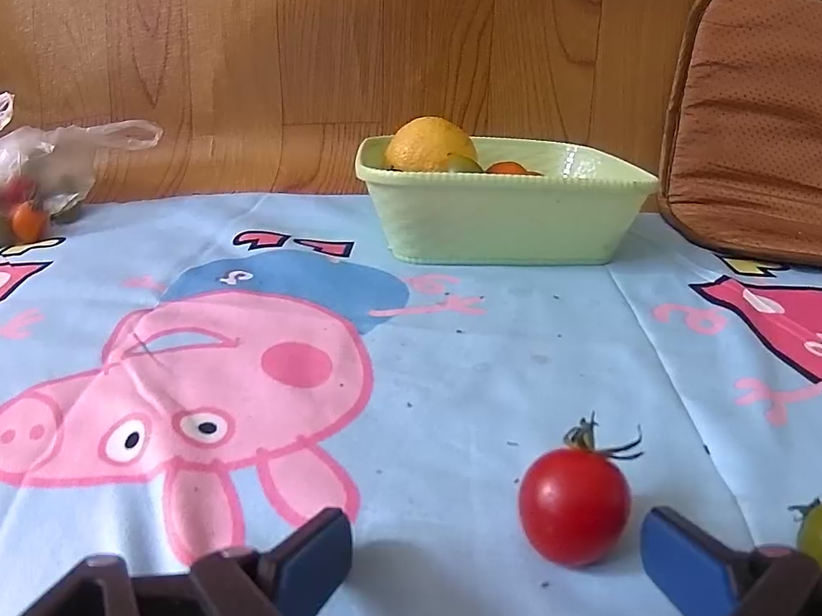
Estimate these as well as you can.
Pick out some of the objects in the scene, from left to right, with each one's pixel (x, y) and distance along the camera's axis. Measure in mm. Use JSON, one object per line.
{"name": "red tomato", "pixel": [19, 189], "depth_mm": 341}
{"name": "orange fruit", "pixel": [28, 223], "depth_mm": 345}
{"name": "orange fruit", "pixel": [428, 143], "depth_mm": 368}
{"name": "red tomato", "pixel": [575, 502], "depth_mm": 148}
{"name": "light green basket", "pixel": [582, 203], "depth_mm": 317}

